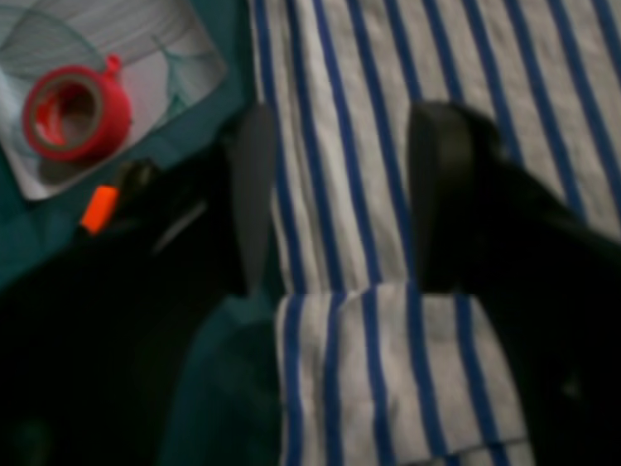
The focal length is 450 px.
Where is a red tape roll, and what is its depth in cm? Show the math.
Location: (76, 108)
Edges: (23, 126), (128, 102)
Apparent size = sqrt((128 - 23)^2 + (126 - 102)^2) = 108 px
Real size: about 5.1 cm
Distance from the camera = focal length * real size / apparent size = 450 * 5.1 / 108 = 21.2 cm
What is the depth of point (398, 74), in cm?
20.4
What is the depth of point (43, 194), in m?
0.223
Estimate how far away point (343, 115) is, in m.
0.202
